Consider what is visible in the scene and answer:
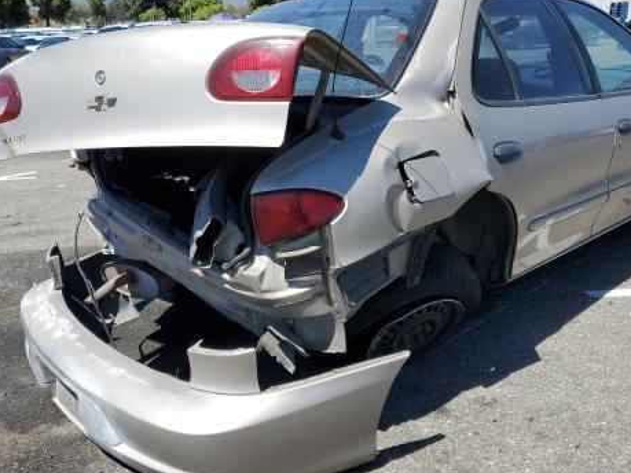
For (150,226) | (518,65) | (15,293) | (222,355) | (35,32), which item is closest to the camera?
(222,355)

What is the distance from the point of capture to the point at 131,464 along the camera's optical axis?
222cm

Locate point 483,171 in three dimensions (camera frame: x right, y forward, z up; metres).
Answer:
(0.63, 2.55, 0.25)

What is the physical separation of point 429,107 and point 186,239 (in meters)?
1.03

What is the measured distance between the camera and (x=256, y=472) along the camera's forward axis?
2.13 m

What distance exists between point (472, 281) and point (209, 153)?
1.20m

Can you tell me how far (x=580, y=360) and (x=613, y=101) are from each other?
1402 mm

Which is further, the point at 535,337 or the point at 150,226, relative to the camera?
the point at 535,337

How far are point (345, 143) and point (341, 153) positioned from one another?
48 millimetres

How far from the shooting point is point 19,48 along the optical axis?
2520 cm

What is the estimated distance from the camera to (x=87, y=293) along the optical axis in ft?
9.67

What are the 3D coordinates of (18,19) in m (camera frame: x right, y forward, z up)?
(-27.13, 62.07, 19.80)

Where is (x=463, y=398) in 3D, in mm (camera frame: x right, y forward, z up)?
(626, 2859, -680)

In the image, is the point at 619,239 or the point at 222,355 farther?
the point at 619,239

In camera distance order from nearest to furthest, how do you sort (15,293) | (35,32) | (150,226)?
(150,226) → (15,293) → (35,32)

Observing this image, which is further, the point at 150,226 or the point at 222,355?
the point at 150,226

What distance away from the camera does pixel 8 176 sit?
7.73 m

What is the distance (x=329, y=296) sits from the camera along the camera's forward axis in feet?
7.20

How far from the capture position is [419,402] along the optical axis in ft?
9.28

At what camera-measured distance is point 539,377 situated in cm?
300

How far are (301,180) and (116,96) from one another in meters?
0.64

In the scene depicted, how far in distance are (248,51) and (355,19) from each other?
3.94 ft

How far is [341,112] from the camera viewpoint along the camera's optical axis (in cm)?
245
